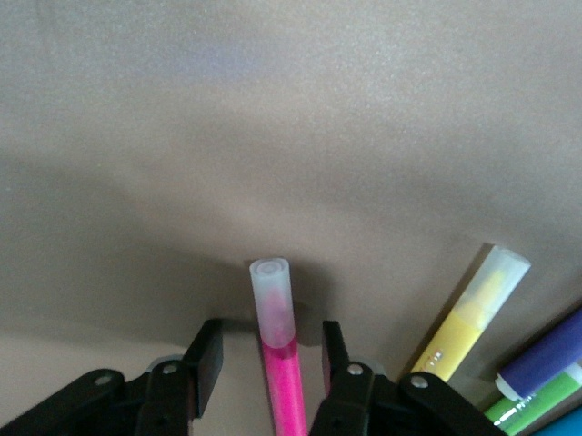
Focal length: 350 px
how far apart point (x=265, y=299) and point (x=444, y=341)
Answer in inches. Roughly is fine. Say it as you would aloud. Three inches.
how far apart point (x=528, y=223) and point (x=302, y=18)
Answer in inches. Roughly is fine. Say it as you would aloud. Five inches.
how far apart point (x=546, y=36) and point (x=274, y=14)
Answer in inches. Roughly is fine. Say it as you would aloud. Four inches.
